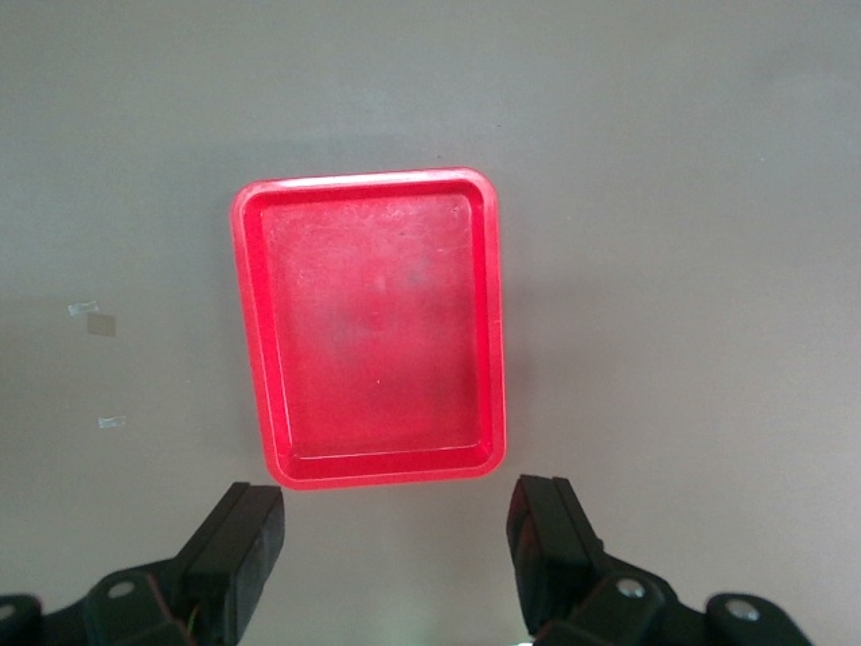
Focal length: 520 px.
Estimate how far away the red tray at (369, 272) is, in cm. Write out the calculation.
Actual size: about 32.6 cm
Edge pixels: (361, 175), (381, 482)
Size in pixels = sqrt((381 - 361)^2 + (482 - 175)^2) = 308 px
Distance = focal length * actual size / size in pixels = 520 * 32.6 / 308 = 55.0 cm
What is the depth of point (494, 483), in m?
0.614
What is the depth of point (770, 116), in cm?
53.1
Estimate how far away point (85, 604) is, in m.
0.144
